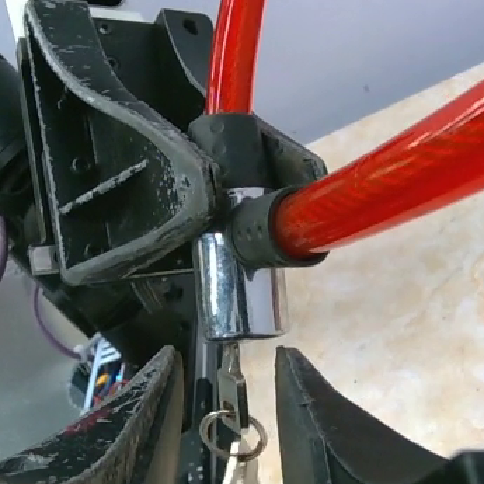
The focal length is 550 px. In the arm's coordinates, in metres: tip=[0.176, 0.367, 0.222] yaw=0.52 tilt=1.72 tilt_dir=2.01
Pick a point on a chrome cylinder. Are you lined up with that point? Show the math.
Chrome cylinder: pixel (236, 292)
Going straight down, the gripper lands at: (233, 356)
Gap right in the image ≈ 0.010 m
Gap up in the image ≈ 0.003 m
Image right, in the arm's axes = (cos(yaw), sin(yaw)) = (cos(0.52), sin(0.52)) = (0.868, 0.497)
Image up, in the arm's axes = (-sin(yaw), cos(yaw)) = (-0.497, 0.868)
Move = gap right × image right + gap up × image up = 0.010 × (0.868, 0.497) + 0.003 × (-0.497, 0.868) = (0.007, 0.008) m
Target = tip + move = (0.176, 0.367) + (0.007, 0.008) = (0.183, 0.375) m
Length of the move = √(0.007² + 0.008²) = 0.011 m
Lined up (within 0.02 m)? 0.011 < 0.02, so yes
